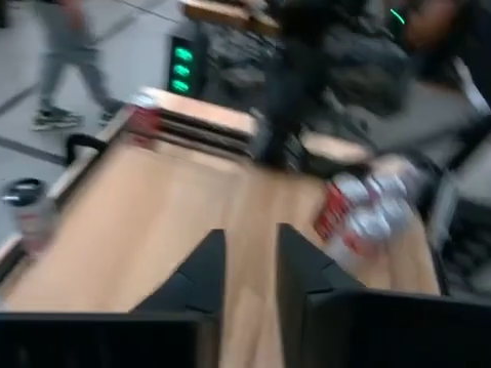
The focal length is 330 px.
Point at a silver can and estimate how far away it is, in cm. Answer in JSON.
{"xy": [25, 198], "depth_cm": 44.3}
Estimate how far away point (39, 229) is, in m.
0.469
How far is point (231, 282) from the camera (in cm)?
57.3
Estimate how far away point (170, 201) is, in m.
0.486
